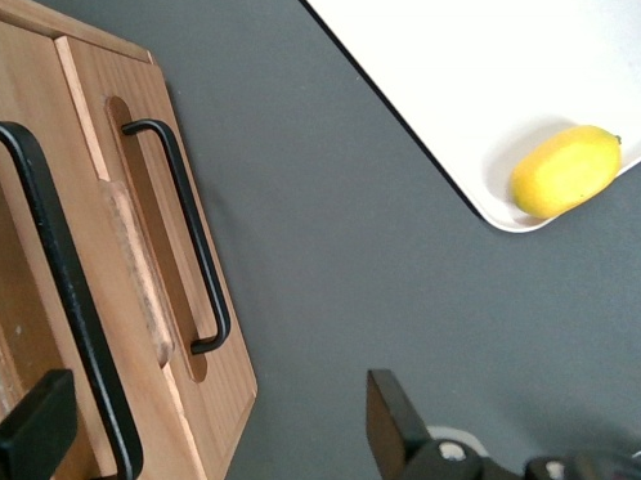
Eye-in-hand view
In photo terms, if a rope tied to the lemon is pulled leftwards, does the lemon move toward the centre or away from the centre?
toward the centre
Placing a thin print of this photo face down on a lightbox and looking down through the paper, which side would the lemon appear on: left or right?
left
